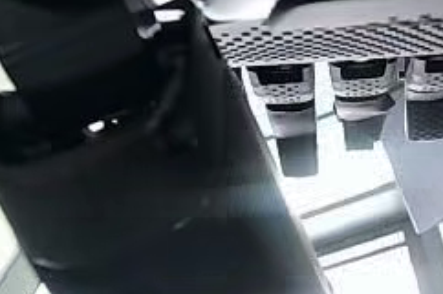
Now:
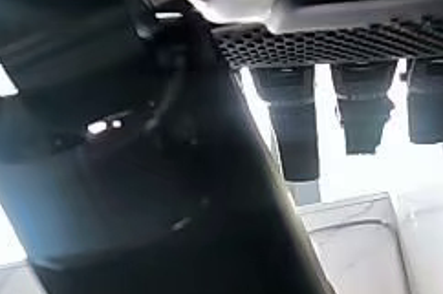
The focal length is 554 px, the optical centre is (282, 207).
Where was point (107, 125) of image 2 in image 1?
moved
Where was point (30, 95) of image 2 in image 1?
on the gripper
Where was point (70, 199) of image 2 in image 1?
moved
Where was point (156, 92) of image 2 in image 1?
on the gripper
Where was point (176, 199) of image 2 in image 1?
on the gripper
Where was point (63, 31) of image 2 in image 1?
on the gripper
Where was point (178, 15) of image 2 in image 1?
on the gripper
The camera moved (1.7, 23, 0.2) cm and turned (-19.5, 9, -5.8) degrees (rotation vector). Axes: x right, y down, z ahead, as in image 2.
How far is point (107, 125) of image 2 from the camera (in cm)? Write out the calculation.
Match in image 1: it moved, so can't triangulate
Depth by eye ~ 6.1 cm
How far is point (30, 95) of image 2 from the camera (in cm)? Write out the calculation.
Match in image 1: it moves with the camera, so can't triangulate
Depth by eye ~ 6.2 cm
